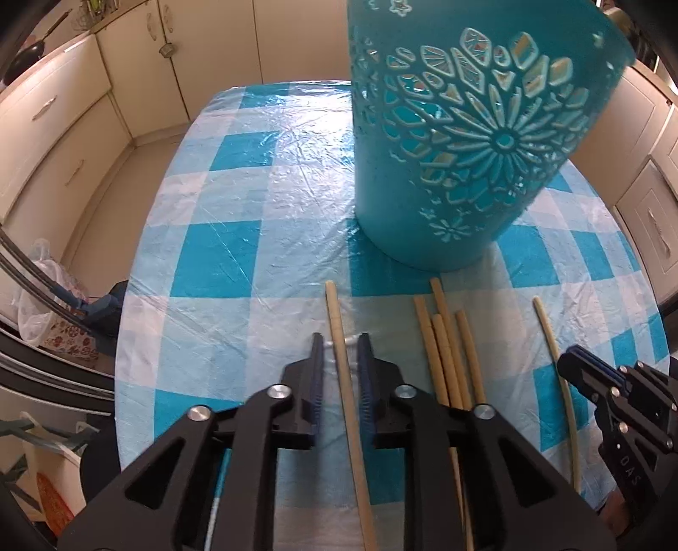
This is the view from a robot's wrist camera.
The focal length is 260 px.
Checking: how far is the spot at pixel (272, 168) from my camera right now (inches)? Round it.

It's about 7 in away.

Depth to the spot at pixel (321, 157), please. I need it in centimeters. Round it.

Estimated at 20 cm.

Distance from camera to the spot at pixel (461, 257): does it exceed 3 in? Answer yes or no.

yes

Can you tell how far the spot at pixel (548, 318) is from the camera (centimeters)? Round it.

14 cm or so.

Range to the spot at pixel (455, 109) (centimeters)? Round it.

Looks like 6 cm.

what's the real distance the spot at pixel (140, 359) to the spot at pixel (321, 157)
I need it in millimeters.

It comes to 195 mm.

